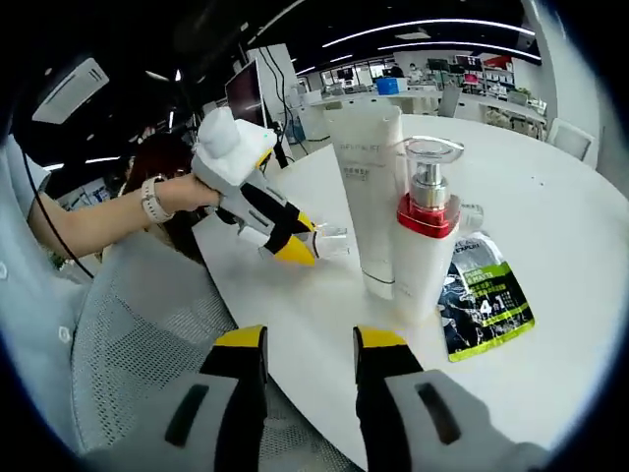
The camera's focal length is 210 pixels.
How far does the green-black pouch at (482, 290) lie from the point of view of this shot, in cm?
Somewhere near 16.5cm.
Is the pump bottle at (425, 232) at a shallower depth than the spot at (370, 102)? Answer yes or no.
yes
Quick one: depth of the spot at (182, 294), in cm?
Depth: 26.3cm.
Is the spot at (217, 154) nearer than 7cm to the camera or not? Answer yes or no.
no
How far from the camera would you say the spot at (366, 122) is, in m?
0.112m from the camera.
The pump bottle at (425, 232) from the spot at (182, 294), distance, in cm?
Approximately 31.9cm.
